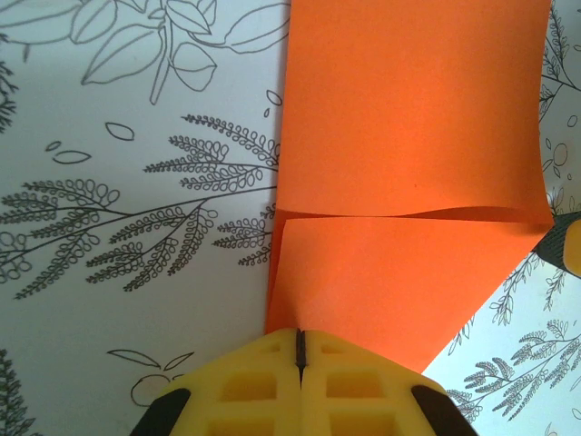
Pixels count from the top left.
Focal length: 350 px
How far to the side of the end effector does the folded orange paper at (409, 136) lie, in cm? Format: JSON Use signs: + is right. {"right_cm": 3.1}
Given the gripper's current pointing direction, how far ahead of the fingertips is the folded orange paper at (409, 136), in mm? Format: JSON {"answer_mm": 29}
